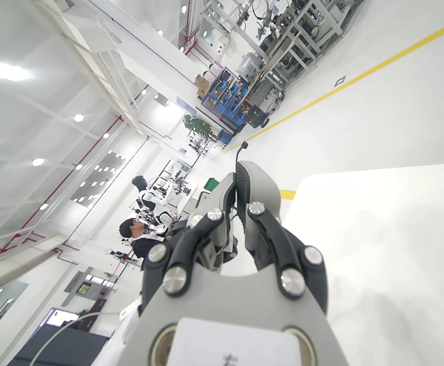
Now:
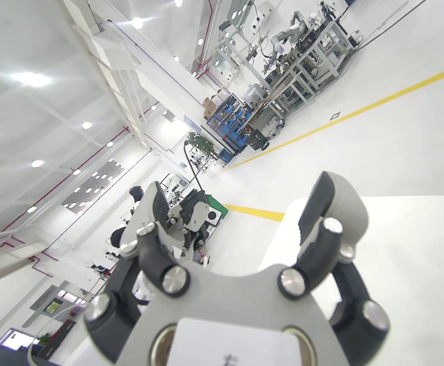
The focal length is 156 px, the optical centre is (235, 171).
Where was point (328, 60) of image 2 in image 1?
[330, 16]
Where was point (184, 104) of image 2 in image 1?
[175, 85]
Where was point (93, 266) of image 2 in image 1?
[111, 252]
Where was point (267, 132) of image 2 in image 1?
[266, 107]
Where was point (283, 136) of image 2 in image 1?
[283, 110]
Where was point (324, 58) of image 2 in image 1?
[325, 13]
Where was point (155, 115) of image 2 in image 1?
[147, 100]
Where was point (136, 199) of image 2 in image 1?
[140, 189]
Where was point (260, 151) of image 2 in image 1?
[260, 128]
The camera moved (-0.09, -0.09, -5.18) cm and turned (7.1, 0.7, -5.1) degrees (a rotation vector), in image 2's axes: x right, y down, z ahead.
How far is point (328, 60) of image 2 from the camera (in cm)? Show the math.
Match in image 1: (330, 16)
Lens distortion: small
Corrected for the turn = (330, 16) rotated by (-7.1, -0.7, 5.1) degrees = (329, 59)
Disparity in x = 329 − 328 = 1 px, too small to triangulate
Depth by eye ≈ 302.5 cm
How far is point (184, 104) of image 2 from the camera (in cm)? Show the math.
Match in image 1: (175, 85)
Lens distortion: small
Corrected for the turn = (175, 85) rotated by (-7.1, -0.7, 5.1) degrees = (183, 104)
Disparity in x = 183 − 184 = -1 px, too small to triangulate
Depth by eye ≈ 464.4 cm
